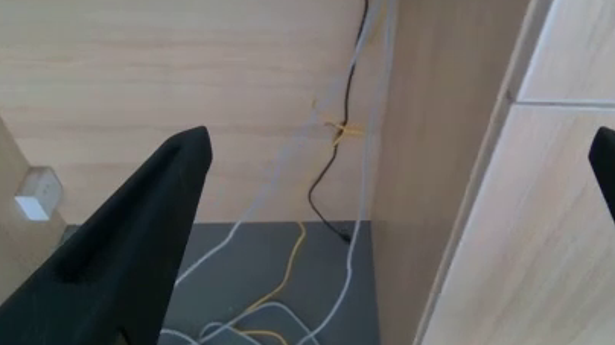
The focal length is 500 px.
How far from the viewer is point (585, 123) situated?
14.29 inches

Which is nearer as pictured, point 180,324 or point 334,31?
point 334,31

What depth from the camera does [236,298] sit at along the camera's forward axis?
1.158 metres

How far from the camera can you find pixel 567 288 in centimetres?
53.8

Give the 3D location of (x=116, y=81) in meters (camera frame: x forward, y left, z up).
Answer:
(0.982, 0.344, 0.165)

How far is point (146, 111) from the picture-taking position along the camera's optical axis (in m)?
1.034

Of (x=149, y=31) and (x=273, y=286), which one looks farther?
(x=273, y=286)

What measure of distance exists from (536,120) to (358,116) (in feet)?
2.130

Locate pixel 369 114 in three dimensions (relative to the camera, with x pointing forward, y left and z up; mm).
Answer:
(1001, -121, 110)

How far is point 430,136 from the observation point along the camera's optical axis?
59.2 centimetres

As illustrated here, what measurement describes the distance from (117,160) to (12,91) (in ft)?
0.738

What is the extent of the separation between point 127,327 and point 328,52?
2.780 ft

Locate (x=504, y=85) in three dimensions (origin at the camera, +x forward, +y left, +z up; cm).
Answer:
(36.1, -14.3, 6.2)

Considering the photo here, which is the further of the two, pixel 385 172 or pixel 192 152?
pixel 385 172

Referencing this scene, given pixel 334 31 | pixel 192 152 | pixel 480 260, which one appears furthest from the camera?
pixel 334 31

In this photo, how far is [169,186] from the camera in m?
0.111

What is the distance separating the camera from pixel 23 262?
1.132 meters

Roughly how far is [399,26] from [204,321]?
731 mm

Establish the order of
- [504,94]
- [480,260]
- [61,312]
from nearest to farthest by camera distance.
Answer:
[61,312] < [504,94] < [480,260]

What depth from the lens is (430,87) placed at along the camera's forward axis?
23.35 inches

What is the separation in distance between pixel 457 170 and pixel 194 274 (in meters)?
0.860

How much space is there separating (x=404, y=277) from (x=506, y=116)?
0.452 m

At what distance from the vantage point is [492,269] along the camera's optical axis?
0.517m
